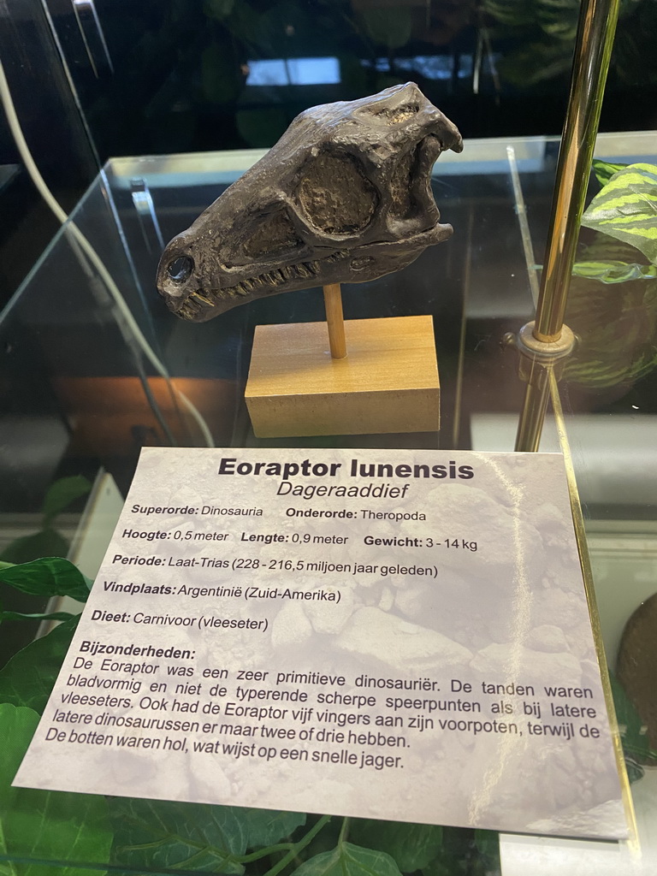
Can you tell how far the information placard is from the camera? Around 41.6 cm.
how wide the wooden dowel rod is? About 0.8 cm, judging by the image.
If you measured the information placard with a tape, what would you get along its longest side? Around 19.3 cm, longest side.
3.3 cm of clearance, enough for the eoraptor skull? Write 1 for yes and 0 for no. 0
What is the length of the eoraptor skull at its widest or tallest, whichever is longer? Approximately 13.8 cm.
